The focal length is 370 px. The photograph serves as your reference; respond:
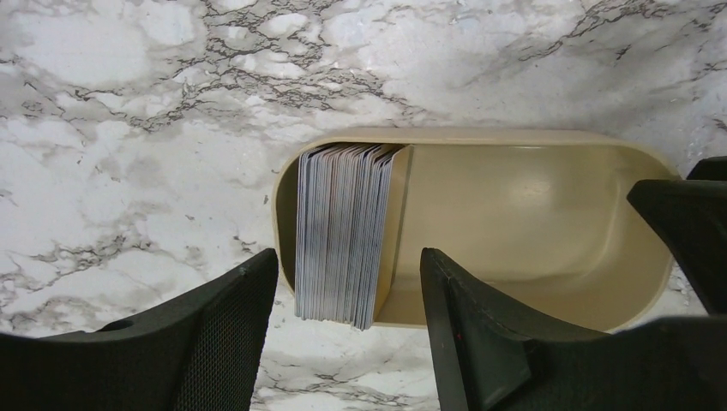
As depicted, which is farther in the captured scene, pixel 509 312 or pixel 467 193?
pixel 467 193

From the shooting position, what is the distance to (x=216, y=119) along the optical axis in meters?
0.219

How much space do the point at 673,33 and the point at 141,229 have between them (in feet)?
1.062

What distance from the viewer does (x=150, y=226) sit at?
250 mm

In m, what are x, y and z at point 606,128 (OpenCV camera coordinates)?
(0.125, -0.043, 0.193)

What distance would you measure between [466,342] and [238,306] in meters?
0.060

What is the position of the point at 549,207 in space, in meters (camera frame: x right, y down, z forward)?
(0.103, -0.002, 0.209)

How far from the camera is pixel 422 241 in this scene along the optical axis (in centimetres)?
22.7

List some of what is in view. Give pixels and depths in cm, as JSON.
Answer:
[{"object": "credit cards", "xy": [339, 235], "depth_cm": 16.7}]

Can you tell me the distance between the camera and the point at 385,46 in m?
0.193

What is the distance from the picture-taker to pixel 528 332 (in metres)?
0.066

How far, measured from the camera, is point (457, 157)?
0.678 ft

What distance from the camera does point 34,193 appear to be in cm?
25.3

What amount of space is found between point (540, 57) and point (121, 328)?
0.203 meters

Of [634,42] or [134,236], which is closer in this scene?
[634,42]

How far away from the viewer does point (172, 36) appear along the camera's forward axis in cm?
20.6

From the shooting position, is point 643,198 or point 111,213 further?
point 111,213

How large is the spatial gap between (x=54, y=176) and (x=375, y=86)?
0.223 m
